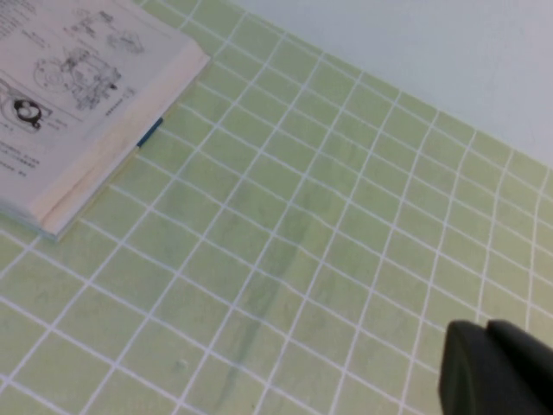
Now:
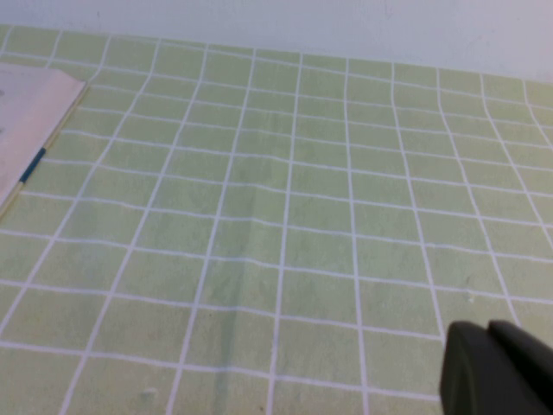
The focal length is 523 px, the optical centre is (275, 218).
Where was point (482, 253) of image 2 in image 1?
hidden
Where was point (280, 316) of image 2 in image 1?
[290, 339]
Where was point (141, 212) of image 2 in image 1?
[218, 207]
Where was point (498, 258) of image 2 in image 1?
hidden
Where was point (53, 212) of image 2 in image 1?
[154, 183]
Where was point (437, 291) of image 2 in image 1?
[413, 363]
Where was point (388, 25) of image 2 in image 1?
[487, 97]
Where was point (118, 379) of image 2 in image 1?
[164, 344]
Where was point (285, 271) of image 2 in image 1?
[307, 302]
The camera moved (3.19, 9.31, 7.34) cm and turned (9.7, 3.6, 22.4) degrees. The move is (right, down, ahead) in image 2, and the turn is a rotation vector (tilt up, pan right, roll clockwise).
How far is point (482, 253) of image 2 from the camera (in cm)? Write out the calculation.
Match in image 1: hidden, so can't triangulate
Estimated depth ≈ 37.1 cm
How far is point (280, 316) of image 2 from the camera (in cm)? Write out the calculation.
Match in image 1: (290, 339)
Lens distortion: small
Corrected for the turn = (290, 339) rotated by (-9.7, -3.6, -22.4) degrees = (323, 425)
Shift in y = 425 − 316 = 109 px
Pixels from centre = 425 − 218 = 207 px
Depth = (focal length × move down − pixels from centre × move ahead) / shift = (523 × 9.31 − 207 × 7.34) / 109 = (4869.13 − 1519.38) / 109 = 3349.75 / 109 = 30.7 cm
